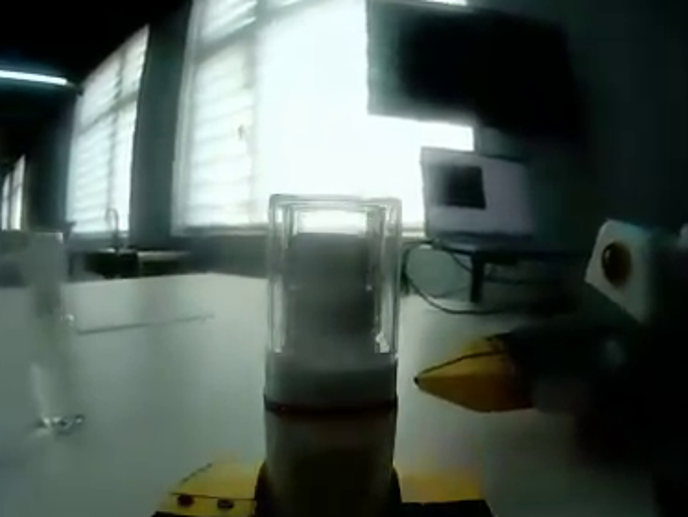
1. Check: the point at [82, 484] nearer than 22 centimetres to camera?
yes
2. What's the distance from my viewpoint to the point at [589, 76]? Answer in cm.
89.4 centimetres
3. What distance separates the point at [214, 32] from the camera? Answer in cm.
200.3 centimetres
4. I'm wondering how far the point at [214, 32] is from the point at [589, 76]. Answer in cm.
201.1 centimetres
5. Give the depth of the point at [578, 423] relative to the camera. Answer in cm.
22.4 centimetres
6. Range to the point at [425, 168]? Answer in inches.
37.2 inches
